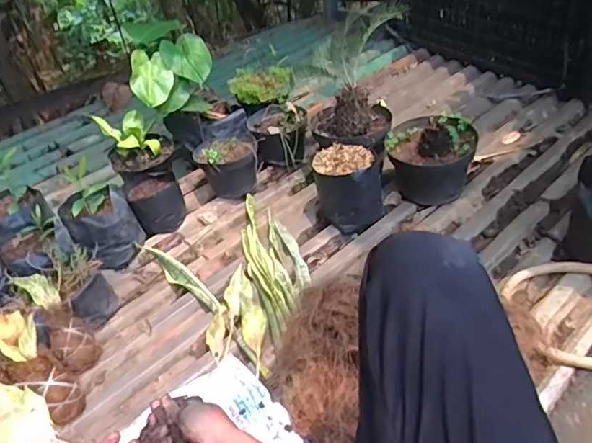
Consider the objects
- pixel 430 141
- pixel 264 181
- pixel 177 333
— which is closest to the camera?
pixel 177 333

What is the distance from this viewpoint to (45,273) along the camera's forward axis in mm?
1054

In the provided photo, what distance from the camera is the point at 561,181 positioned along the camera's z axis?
119.1 cm

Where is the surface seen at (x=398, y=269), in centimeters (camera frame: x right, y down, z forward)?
(8.7, 4.0, 43.0)

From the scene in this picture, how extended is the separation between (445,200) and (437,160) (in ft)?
0.428

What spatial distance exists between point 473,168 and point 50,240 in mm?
1007

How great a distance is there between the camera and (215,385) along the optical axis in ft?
2.795

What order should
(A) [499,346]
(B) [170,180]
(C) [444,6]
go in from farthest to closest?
(C) [444,6]
(B) [170,180]
(A) [499,346]

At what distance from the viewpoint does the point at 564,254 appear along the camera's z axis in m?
1.056

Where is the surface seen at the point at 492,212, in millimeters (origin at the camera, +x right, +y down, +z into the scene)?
(452, -20, 1160)

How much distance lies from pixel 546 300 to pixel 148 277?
841mm

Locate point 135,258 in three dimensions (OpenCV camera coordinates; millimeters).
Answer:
(-381, 87, 1228)

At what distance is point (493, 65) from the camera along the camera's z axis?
165.9 centimetres

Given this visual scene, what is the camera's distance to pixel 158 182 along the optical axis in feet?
4.151

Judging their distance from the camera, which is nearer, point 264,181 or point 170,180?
point 170,180

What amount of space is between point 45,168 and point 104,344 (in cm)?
78.1

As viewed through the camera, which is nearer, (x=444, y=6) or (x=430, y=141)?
(x=430, y=141)

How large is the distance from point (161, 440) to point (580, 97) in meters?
1.513

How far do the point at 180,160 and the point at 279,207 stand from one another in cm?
34.7

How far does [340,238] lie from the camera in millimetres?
1173

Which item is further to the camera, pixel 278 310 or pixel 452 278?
pixel 278 310

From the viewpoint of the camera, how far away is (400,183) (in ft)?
4.004

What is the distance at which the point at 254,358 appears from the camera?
3.118 feet
